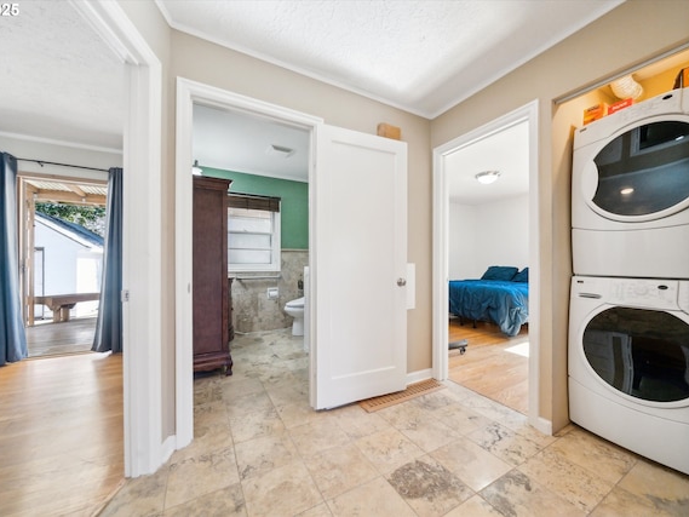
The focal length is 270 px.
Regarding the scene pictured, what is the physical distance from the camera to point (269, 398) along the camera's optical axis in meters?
2.04

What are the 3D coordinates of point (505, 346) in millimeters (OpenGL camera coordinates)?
(2004, -1094, -3286)

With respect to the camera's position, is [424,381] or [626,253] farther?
[424,381]

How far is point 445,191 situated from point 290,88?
148 centimetres

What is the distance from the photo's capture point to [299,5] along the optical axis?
1.39m

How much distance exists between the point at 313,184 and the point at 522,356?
2913mm

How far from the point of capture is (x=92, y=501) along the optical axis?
1178 mm

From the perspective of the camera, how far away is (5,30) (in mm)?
1624

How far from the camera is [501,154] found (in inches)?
135

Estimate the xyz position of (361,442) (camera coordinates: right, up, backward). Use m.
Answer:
(0.10, -1.05, -1.54)

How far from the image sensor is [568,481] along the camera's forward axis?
124cm

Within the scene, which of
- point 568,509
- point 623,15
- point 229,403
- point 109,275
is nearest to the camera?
point 568,509

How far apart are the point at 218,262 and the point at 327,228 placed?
115cm

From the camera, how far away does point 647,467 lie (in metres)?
1.30

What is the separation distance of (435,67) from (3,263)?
4.31 m

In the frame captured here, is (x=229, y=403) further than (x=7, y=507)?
Yes

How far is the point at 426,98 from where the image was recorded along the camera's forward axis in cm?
218

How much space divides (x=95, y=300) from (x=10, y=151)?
8.99ft

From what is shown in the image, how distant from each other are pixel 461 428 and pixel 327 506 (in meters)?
0.98

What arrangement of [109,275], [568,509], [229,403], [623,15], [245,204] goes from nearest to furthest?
[568,509] < [623,15] < [229,403] < [109,275] < [245,204]

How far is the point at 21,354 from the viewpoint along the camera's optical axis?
288 centimetres

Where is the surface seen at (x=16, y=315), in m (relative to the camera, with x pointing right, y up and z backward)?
(-3.33, -0.58, -2.83)

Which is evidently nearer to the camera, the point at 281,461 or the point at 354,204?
the point at 281,461
